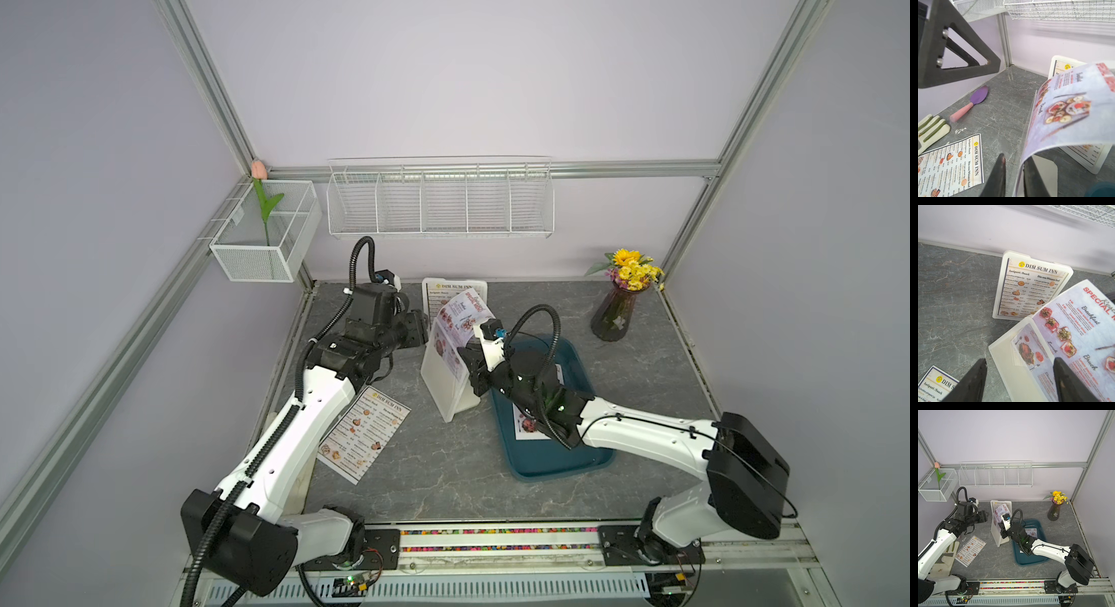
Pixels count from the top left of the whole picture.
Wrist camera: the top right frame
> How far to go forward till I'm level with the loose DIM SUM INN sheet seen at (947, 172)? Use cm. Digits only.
14.9
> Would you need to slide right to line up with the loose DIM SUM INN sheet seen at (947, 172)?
Nope
